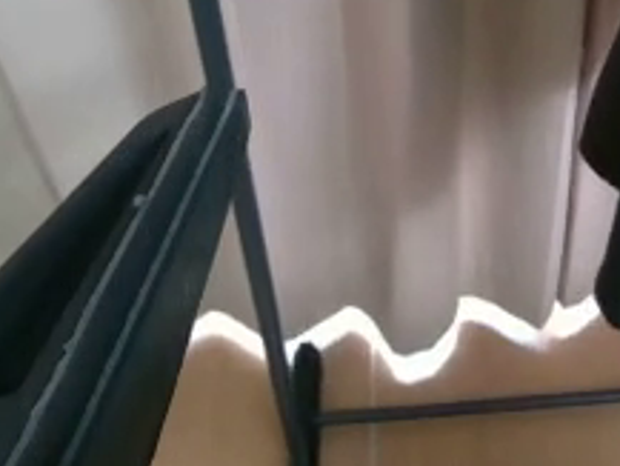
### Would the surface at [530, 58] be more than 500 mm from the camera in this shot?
yep

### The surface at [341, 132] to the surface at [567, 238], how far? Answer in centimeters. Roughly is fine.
about 34 cm

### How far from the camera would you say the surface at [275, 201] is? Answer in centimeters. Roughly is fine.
about 124 cm

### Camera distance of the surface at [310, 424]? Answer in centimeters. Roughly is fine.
about 132 cm

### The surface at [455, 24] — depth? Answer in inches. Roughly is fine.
about 40 in

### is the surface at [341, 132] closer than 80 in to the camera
yep

